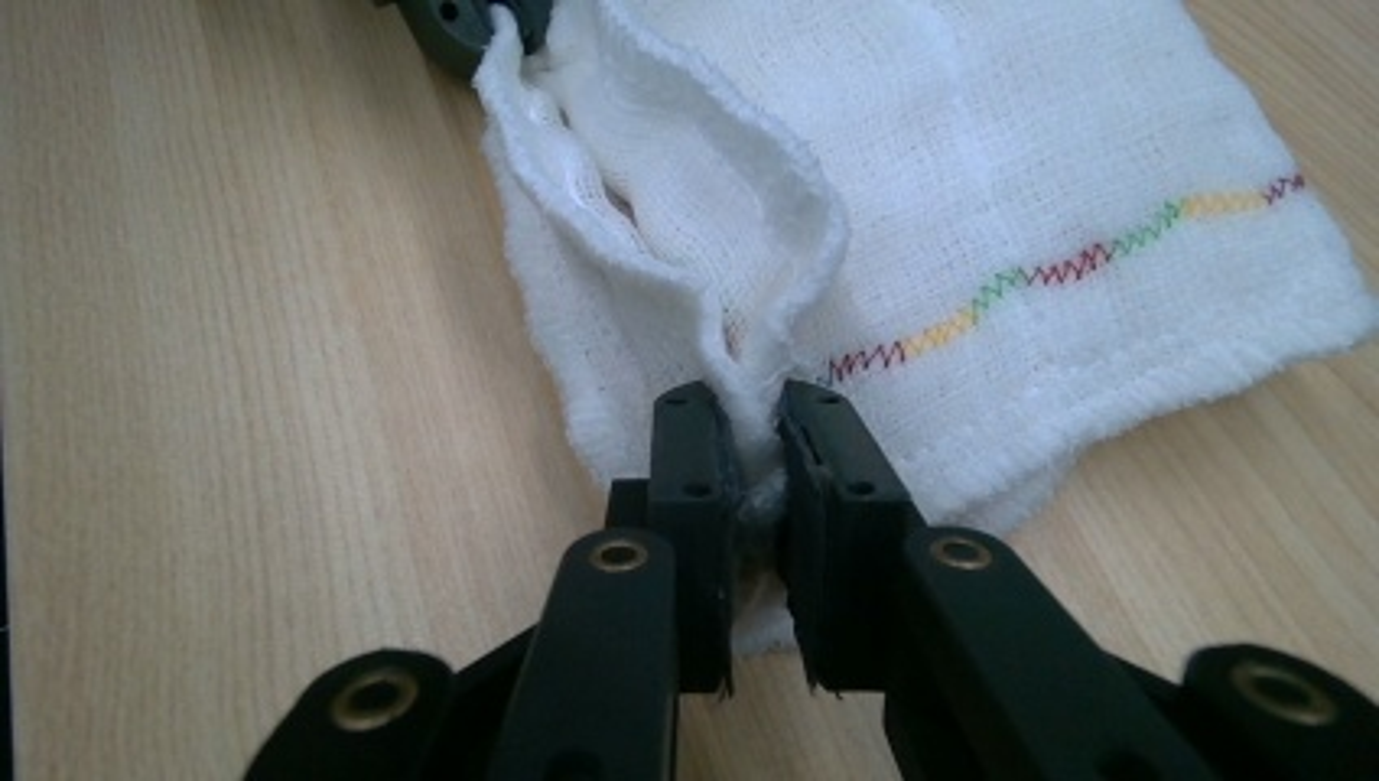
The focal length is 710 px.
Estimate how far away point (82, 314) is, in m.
0.124
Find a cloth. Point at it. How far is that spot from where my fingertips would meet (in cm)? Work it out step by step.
Where the fingertips would meet: pixel (744, 431), depth ≈ 11.2 cm
Cloth: pixel (954, 206), depth ≈ 11.1 cm
Forward = object depth - fingertip depth = 11.1 - 11.2 = -0.1 cm
Right of the fingertips ≈ 3.3 cm
Down from the fingertips ≈ -3.5 cm
Straight-line distance = sqrt(forward^2 + right^2 + down^2) = sqrt((-0.1)^2 + 3.3^2 + (-3.5)^2) = 4.8 cm
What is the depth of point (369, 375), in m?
0.123
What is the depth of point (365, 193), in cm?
13.9
